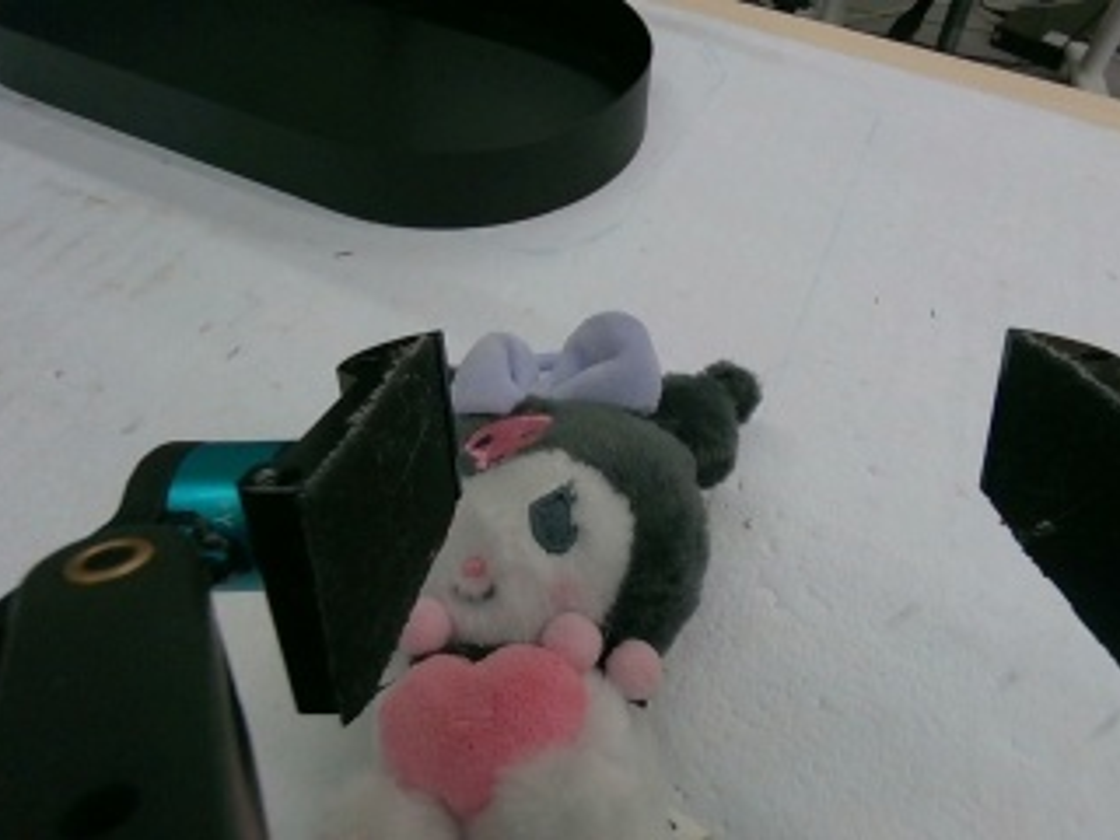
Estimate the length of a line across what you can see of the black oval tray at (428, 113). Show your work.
Actual span ≈ 21.0 cm
Edges: (78, 113), (645, 113)
Apparent span = 645 − 78 = 567 px
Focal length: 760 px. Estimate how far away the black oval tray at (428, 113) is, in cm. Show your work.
Distance = focal length × actual span ÷ apparent span = 760 × 21.0 ÷ 567 = 28.1 cm
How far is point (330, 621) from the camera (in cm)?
7.4
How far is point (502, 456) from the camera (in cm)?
14.1
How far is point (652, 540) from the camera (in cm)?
13.5
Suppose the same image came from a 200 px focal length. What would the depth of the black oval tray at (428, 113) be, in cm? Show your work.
Distance = focal length × actual span ÷ apparent span = 200 × 21.0 ÷ 567 = 7.4 cm
